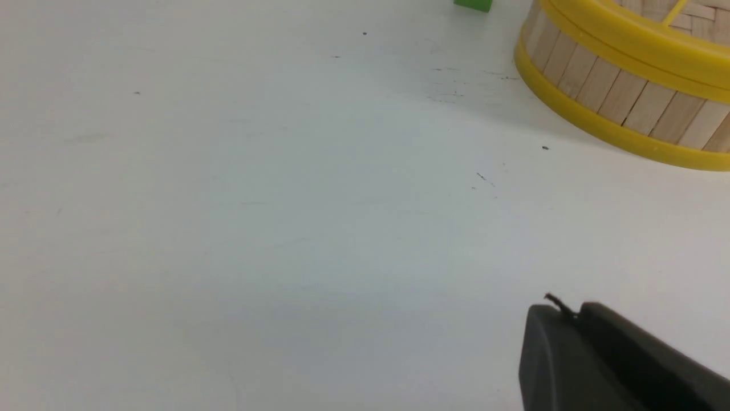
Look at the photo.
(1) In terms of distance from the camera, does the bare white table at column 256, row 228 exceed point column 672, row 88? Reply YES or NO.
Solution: NO
